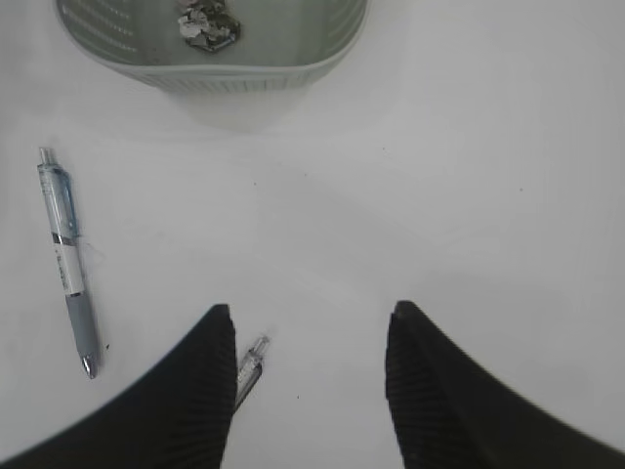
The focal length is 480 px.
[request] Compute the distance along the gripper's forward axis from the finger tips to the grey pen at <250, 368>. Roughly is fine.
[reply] 15 centimeters.
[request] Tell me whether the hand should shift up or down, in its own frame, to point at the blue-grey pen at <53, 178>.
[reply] Down.
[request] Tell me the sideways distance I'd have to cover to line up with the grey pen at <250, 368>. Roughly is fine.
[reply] Left by 4 centimeters.
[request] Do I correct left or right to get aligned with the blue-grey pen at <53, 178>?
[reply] Left.
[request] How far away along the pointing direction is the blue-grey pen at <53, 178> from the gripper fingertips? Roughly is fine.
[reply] 19 centimeters.
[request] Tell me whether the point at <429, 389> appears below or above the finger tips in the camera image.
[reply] Below.
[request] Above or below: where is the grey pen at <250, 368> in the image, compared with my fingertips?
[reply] Below.
